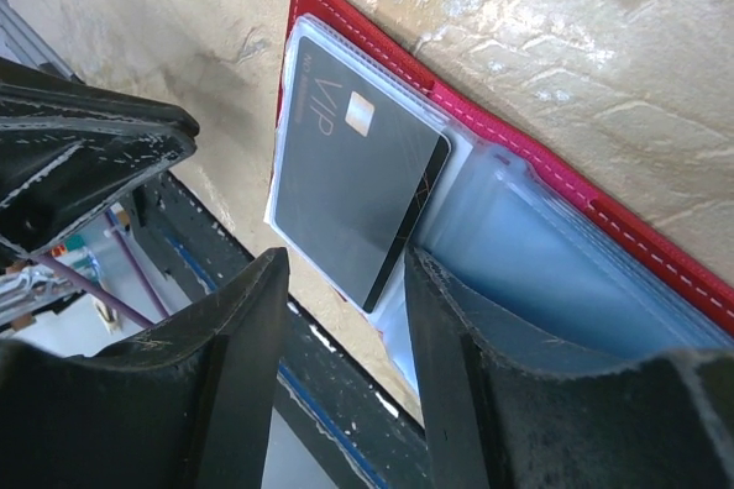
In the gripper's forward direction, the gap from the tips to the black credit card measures 1.6cm.
